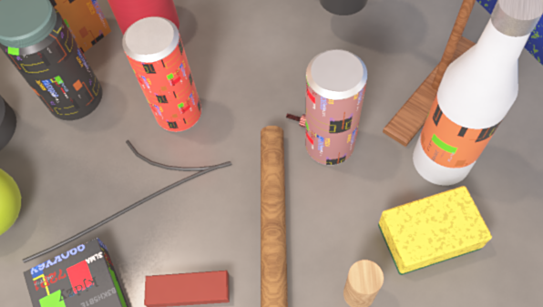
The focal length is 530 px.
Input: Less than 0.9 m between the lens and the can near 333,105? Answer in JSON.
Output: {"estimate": true}
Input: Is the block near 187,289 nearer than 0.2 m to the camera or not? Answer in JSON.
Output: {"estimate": false}
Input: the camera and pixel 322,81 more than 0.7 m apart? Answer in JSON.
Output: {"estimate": false}
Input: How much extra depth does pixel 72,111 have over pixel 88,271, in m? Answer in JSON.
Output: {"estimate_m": 0.092}
